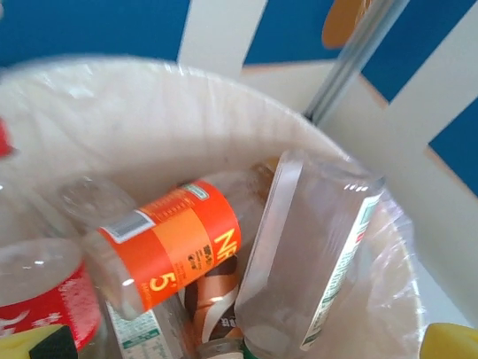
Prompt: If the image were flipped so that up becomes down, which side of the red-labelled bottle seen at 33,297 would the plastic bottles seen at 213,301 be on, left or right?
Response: right

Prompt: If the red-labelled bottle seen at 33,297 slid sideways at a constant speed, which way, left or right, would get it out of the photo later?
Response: right

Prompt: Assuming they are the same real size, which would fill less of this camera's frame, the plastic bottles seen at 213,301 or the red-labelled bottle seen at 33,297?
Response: the plastic bottles

